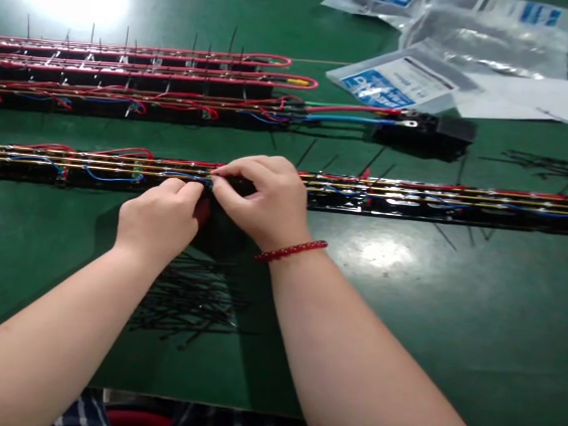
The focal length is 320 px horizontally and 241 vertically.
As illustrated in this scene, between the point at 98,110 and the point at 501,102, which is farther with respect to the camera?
the point at 501,102

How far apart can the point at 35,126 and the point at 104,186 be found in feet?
0.556

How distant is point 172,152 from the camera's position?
1.285 ft

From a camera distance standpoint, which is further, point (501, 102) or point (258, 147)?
point (501, 102)

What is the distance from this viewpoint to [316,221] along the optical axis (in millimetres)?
422

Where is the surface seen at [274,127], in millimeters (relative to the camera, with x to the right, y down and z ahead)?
(-10, -156, 467)

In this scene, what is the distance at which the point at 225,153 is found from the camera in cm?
41.6

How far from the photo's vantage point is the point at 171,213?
289 mm

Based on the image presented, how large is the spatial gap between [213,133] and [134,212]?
21.1 centimetres

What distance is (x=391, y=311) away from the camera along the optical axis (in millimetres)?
403

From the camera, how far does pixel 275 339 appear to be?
345 millimetres

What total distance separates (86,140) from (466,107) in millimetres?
550

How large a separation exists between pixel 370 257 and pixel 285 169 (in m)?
0.166

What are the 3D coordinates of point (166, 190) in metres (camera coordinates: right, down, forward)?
(-0.109, -0.028, 0.308)

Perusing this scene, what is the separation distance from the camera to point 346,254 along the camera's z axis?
41.4cm

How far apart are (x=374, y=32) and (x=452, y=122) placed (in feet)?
1.093

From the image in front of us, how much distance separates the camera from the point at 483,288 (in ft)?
1.483

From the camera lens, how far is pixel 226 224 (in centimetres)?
36.3

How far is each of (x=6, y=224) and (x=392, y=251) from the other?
0.427 metres

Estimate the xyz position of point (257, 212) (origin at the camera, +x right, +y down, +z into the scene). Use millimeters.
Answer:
(-23, 0, 318)
